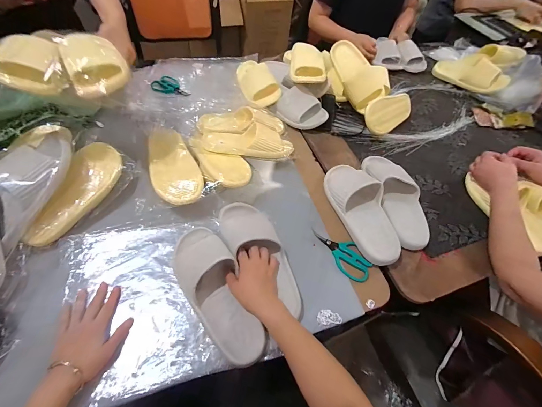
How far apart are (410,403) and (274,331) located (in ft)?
3.203

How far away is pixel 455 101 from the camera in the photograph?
0.995 m

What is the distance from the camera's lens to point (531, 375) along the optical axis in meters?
0.587

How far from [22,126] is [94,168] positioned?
195 millimetres

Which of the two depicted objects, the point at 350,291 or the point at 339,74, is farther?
the point at 339,74

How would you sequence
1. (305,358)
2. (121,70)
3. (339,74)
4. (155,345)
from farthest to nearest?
(339,74) > (121,70) > (155,345) > (305,358)

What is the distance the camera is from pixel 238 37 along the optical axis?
7.668 feet

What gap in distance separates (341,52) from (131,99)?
70.3 centimetres

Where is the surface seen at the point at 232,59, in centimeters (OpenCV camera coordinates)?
(-15.5, -57.8, 105.4)

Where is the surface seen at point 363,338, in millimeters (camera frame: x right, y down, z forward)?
(388, 567, 1101)

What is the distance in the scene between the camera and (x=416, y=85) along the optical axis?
3.437 ft

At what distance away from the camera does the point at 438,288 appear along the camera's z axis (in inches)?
22.25

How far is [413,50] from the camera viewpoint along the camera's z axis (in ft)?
3.492

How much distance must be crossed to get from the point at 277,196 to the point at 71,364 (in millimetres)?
488

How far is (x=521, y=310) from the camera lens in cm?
65.6

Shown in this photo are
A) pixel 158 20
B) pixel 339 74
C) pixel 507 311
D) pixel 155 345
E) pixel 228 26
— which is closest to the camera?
pixel 155 345

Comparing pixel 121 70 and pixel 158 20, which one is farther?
pixel 158 20

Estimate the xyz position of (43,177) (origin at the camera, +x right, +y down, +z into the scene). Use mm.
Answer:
(-444, -51, 513)

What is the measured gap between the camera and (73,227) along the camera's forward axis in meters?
0.558

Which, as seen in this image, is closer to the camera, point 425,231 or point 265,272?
point 265,272

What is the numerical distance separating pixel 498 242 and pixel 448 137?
0.400 meters

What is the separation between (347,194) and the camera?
0.607 m

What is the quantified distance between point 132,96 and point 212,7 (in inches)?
36.75
